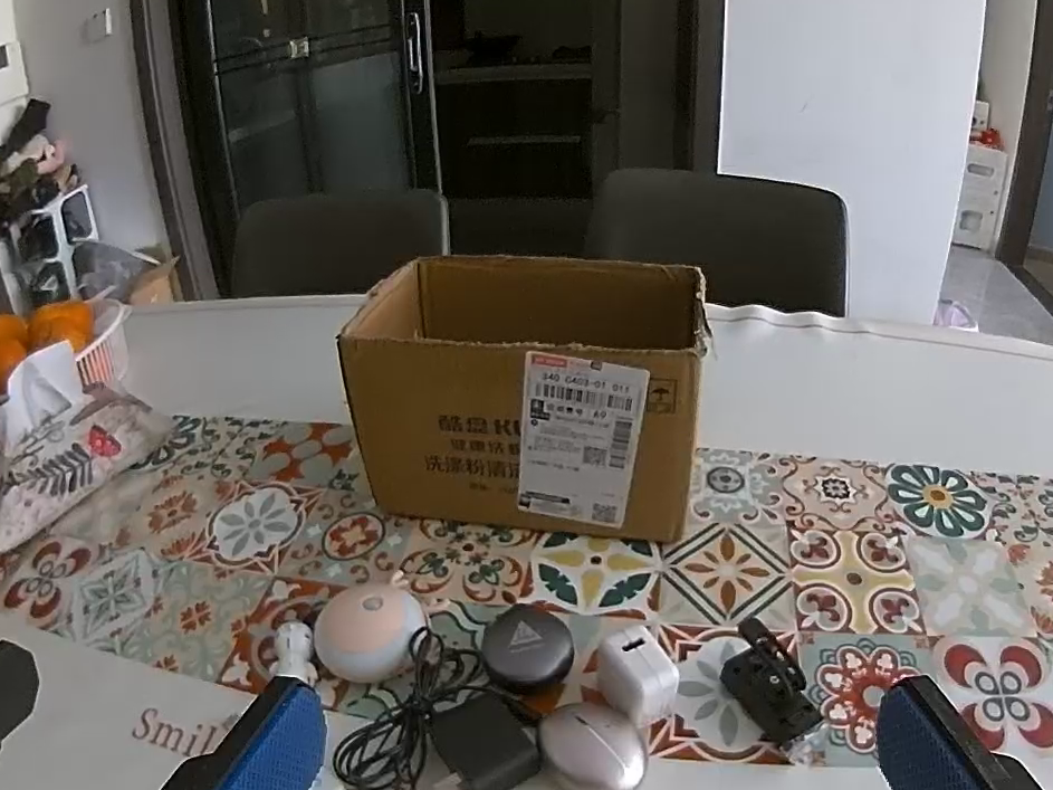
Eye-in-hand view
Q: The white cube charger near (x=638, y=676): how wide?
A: The white cube charger near (x=638, y=676): about 0.054 m.
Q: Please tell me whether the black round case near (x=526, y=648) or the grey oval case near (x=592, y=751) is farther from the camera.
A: My answer is the black round case.
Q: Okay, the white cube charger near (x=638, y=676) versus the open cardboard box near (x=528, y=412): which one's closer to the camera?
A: Going with the white cube charger.
